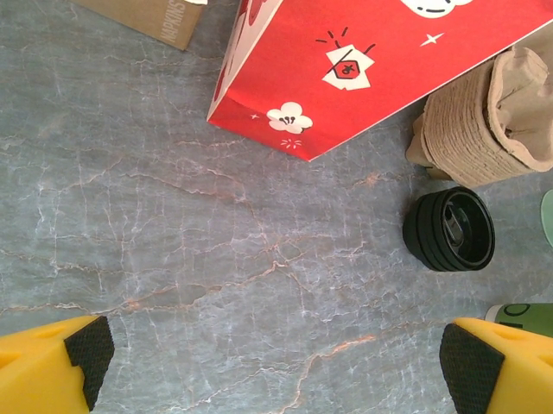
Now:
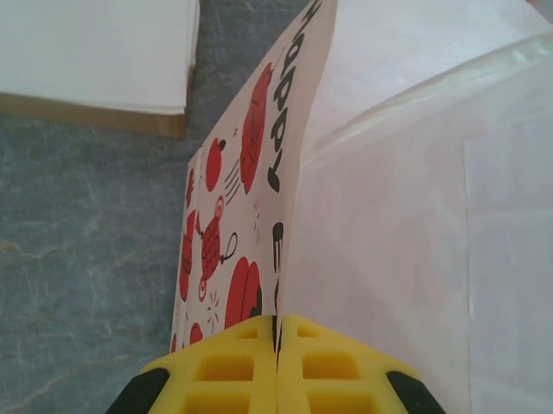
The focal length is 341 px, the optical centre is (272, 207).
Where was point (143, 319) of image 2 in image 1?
[106, 260]
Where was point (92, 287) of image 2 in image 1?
[39, 206]
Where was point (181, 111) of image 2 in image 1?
[204, 2]
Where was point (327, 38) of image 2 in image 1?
out of view
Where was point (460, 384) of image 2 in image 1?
hidden
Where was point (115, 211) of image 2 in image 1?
[87, 115]
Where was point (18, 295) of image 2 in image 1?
out of view
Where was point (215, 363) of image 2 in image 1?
on the gripper
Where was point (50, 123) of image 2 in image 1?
out of view
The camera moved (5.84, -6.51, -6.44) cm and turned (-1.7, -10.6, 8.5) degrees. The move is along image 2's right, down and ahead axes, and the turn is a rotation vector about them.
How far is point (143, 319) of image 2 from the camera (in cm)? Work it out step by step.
In image 1: (106, 260)
Lens distortion: small
With the camera's turn undone = (106, 260) rotated by (1.7, 10.6, -8.5) degrees = (187, 264)
Disparity in y = 264 − 319 = -55 px
Pixels from centre = 264 − 207 = 57 px
Depth = (focal length × move down − pixels from centre × move ahead) ÷ disparity = (341 × (-6.51) − 57 × (-6.44)) ÷ (-55) = (-2219.91 − (-367.08)) ÷ (-55) = -1852.83 ÷ (-55) = 33.7 cm
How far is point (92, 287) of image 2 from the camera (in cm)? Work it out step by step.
In image 1: (39, 206)
Lens distortion: small
With the camera's turn undone = (39, 206) rotated by (1.7, 10.6, -8.5) degrees = (123, 223)
Disparity in y = 223 − 287 = -64 px
Pixels from centre = 223 − 207 = 16 px
Depth = (focal length × move down − pixels from centre × move ahead) ÷ disparity = (341 × (-6.51) − 16 × (-6.44)) ÷ (-64) = (-2219.91 − (-103.04)) ÷ (-64) = -2116.87 ÷ (-64) = 33.1 cm
